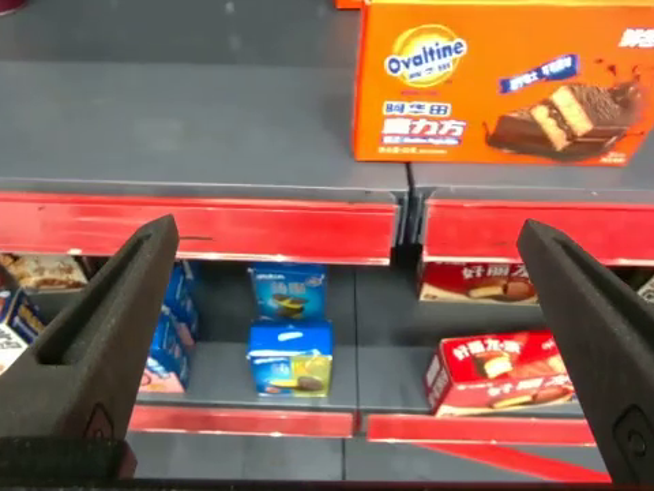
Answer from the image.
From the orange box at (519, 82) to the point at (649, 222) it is 4.9 inches.
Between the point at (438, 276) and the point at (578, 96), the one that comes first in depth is the point at (578, 96).
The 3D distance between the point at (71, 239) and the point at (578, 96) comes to 12.4 inches.
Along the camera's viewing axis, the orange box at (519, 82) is 9.9 inches out.
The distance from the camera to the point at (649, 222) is 11.1 inches.
